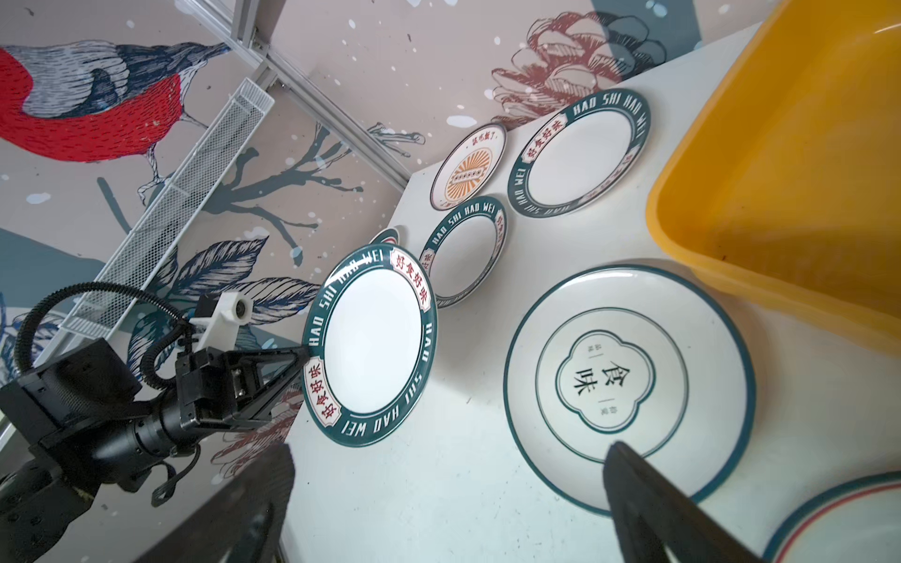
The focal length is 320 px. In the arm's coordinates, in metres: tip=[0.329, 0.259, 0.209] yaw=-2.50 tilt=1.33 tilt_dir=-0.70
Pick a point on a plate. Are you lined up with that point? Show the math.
Plate: pixel (630, 360)
Going straight down, the gripper lands at: (661, 530)
Gap right in the picture ≈ 0.023 m (measured in the arm's xy plane; from this camera angle, the point appears left of the landing spot)
Gap up in the picture ≈ 0.100 m
Picture right, in the arm's axes = (cos(yaw), sin(yaw)) = (cos(-2.50), sin(-2.50)) = (-0.801, -0.598)
Picture up, in the arm's axes = (-sin(yaw), cos(yaw)) = (0.598, -0.801)
Move = gap right · picture right + gap up · picture up = 0.023 · (-0.801, -0.598) + 0.100 · (0.598, -0.801) = (0.041, -0.094) m
New position = tip + move = (0.329, 0.259) + (0.041, -0.094) = (0.370, 0.165) m
Length of the move = √(0.041² + (-0.094)²) = 0.103 m
Lined up (within 0.02 m)? 0.103 ≥ 0.02, so no
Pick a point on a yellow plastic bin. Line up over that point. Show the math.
Yellow plastic bin: pixel (774, 202)
Going straight down, the gripper lands at: (661, 530)
Gap right in the picture ≈ 0.158 m
Gap up in the picture ≈ 0.164 m
Picture right, in the arm's axes = (cos(yaw), sin(yaw)) = (cos(-2.50), sin(-2.50)) = (-0.801, -0.598)
Picture up, in the arm's axes = (-sin(yaw), cos(yaw)) = (0.598, -0.801)
Move = gap right · picture right + gap up · picture up = 0.158 · (-0.801, -0.598) + 0.164 · (0.598, -0.801) = (-0.028, -0.226) m
New position = tip + move = (0.329, 0.259) + (-0.028, -0.226) = (0.301, 0.033) m
Length of the move = √((-0.028)² + (-0.226)²) = 0.228 m
Lined up before the move (within 0.02 m)? 0.228 ≥ 0.02, so no
